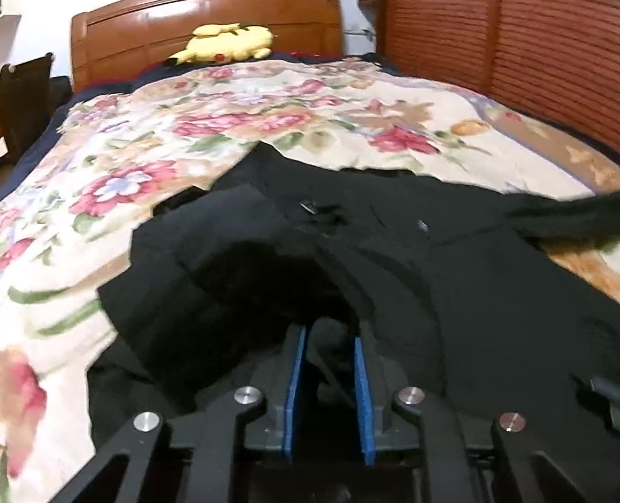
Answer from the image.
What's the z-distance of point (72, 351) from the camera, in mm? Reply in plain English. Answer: 250mm from the camera.
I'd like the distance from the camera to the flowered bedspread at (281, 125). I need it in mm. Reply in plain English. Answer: About 697mm from the camera.
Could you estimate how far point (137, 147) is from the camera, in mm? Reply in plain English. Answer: The depth is 663mm.
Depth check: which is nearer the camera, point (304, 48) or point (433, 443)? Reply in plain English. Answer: Point (433, 443) is in front.
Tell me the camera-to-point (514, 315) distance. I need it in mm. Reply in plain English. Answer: 250mm or so.
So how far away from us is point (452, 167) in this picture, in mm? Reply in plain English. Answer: It's about 496mm away.
